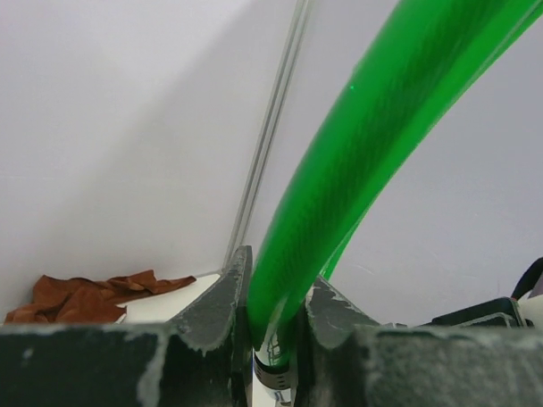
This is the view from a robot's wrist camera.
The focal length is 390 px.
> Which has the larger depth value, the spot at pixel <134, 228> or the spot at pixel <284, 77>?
The spot at pixel <284, 77>.
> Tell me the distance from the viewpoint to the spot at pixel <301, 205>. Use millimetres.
76 millimetres.
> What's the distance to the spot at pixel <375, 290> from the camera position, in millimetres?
856 millimetres.
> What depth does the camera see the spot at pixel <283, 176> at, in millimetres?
993 millimetres.
